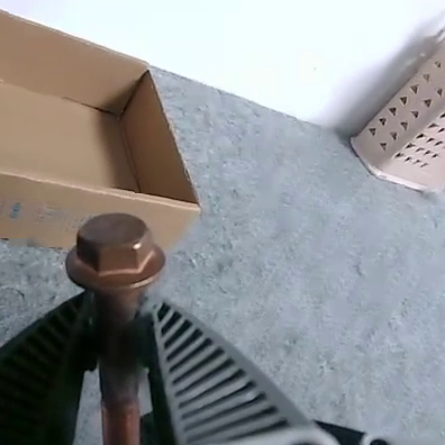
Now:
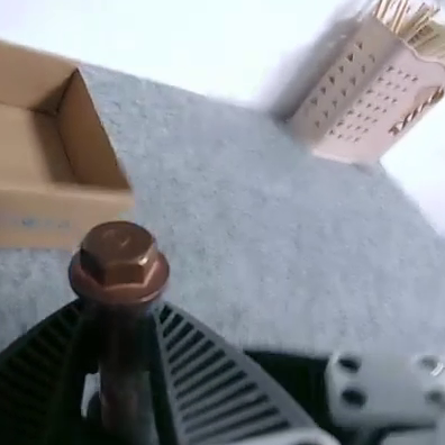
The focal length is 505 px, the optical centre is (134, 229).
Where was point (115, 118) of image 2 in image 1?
[179, 123]
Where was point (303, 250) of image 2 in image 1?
[364, 276]
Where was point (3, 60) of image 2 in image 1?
[77, 57]
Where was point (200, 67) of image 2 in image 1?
[267, 78]
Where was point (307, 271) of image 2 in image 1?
[367, 299]
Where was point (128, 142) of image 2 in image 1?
[191, 149]
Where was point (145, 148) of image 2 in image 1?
[207, 157]
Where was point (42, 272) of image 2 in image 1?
hidden
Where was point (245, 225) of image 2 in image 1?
[305, 245]
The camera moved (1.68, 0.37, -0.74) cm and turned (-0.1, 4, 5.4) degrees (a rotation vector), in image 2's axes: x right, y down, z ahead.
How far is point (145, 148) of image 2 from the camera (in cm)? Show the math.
Same point in image 1: (207, 157)
Lens distortion: small
Corrected for the turn = (207, 157) rotated by (0.1, -4, -5.4) degrees = (164, 152)
Disparity in x = 164 - 145 = 19 px
Pixels from centre = 164 - 134 = 30 px
Depth = (focal length * move right - pixels from centre * move ahead) / disparity = (505 * 1.68 - 30 * (-0.74)) / 19 = (848.4 - (-22.2)) / 19 = 870.6 / 19 = 45.8 cm
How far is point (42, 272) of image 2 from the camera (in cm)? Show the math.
Same point in image 1: hidden, so can't triangulate
Estimated depth ≈ 30.0 cm
